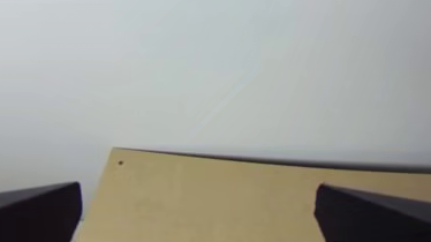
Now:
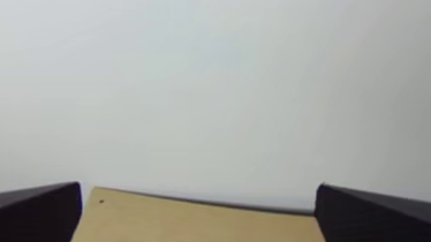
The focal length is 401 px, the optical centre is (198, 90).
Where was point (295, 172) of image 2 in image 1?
[322, 125]
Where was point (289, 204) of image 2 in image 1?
[319, 157]
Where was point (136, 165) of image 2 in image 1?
[154, 123]
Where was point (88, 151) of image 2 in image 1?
[108, 113]
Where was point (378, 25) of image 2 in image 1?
out of view
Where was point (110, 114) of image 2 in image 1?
[121, 71]
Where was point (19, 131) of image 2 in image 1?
[31, 96]
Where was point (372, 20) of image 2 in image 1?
out of view
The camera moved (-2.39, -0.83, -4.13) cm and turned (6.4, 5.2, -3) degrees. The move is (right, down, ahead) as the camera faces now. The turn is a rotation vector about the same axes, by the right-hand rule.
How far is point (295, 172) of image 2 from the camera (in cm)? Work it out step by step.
Match in image 1: (322, 125)
Lens distortion: too large to triangulate
Depth by eye ~ 55.8 cm
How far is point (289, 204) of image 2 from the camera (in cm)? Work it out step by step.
Match in image 1: (319, 157)
Lens distortion: too large to triangulate
Depth by eye ~ 60.8 cm
